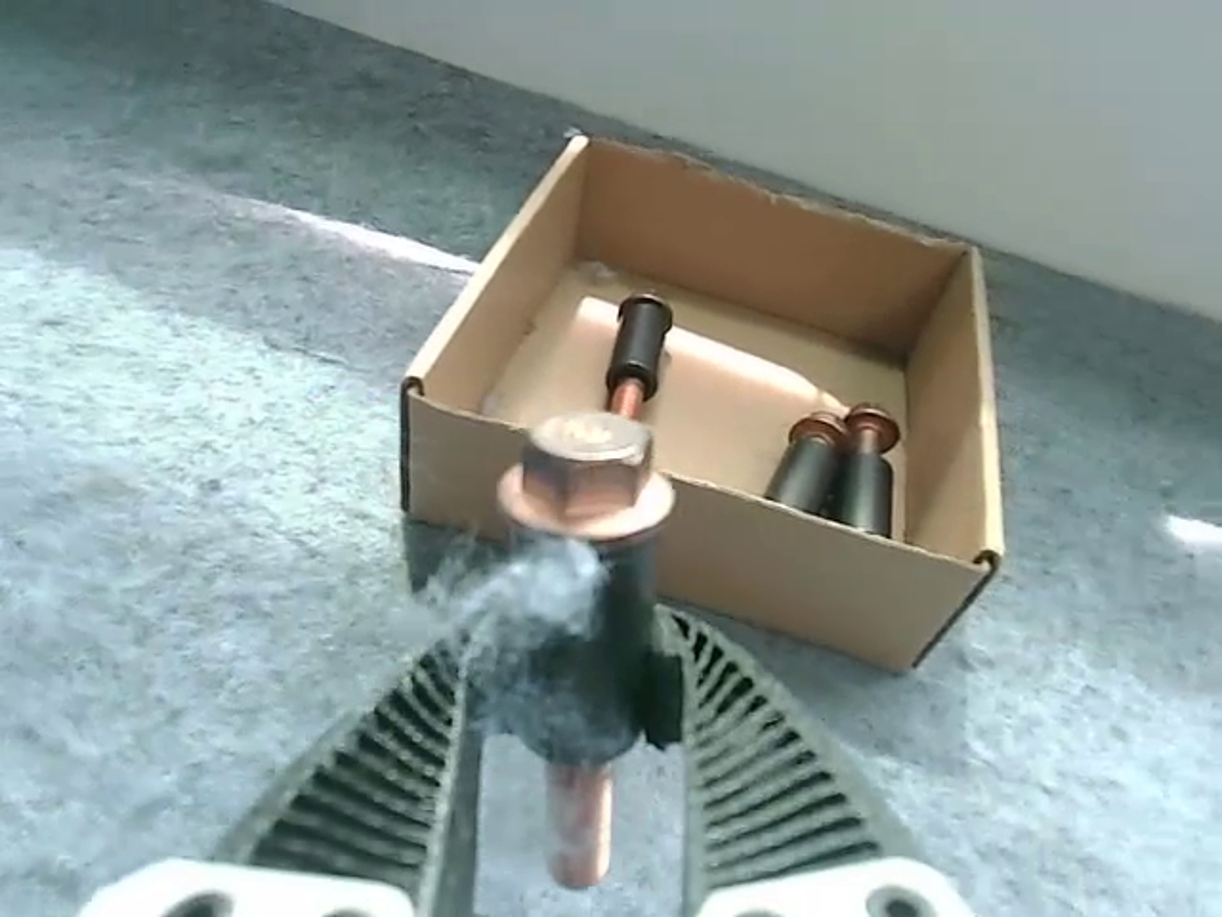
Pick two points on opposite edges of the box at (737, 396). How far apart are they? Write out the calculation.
Actual size ≈ 15.0 cm
Endpoints: (453, 306), (999, 480)
Size in the image = √((999 − 453)² + (480 − 306)²) = 573 px
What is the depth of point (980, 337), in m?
0.269
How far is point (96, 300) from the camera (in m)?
0.282
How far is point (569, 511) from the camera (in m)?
0.095
